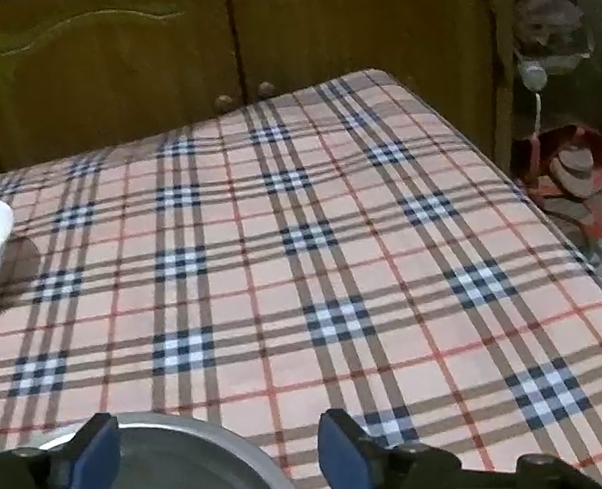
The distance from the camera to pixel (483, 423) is 29.5 cm.
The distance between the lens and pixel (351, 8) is 74.2 cm.
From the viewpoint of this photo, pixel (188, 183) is 55.1 cm away.
